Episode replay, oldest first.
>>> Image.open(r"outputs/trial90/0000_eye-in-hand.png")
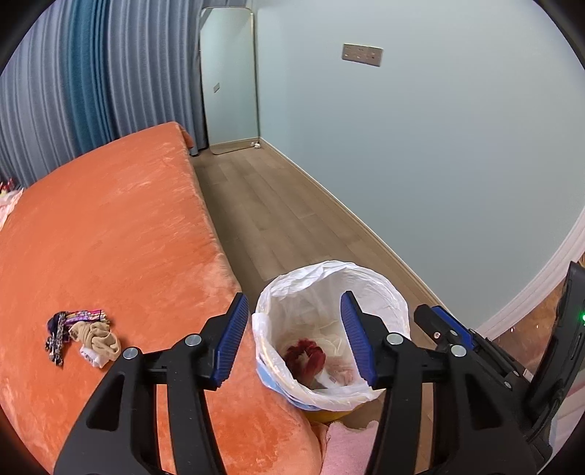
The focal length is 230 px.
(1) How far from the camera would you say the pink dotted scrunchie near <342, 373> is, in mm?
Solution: Its depth is about 401 mm.
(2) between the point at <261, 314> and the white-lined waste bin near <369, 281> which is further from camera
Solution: The white-lined waste bin near <369, 281> is the more distant one.
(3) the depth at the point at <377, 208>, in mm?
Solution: Maybe 1088 mm.
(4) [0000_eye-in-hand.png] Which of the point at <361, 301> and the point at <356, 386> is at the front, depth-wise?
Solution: Should be the point at <356, 386>.
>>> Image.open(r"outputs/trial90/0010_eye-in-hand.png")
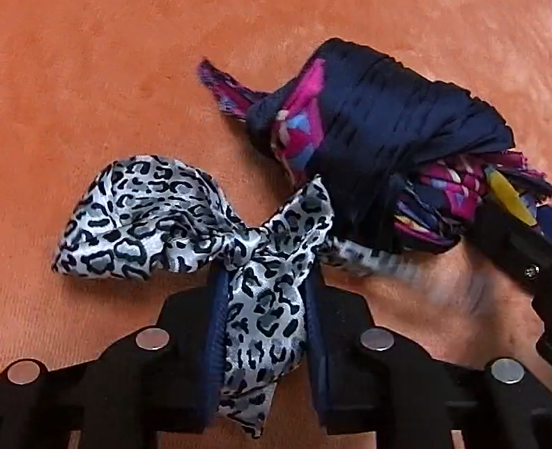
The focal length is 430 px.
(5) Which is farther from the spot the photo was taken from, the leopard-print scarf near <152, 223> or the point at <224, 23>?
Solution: The more distant is the point at <224, 23>.
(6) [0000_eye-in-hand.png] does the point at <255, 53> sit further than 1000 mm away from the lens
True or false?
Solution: True.
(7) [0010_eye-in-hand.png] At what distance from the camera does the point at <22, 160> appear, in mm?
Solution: About 114 mm from the camera.
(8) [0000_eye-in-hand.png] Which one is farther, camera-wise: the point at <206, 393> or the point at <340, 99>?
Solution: The farther one is the point at <340, 99>.
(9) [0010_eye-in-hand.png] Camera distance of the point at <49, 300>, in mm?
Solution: Depth: 110 mm.
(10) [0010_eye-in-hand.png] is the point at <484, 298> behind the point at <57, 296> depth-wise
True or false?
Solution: True.
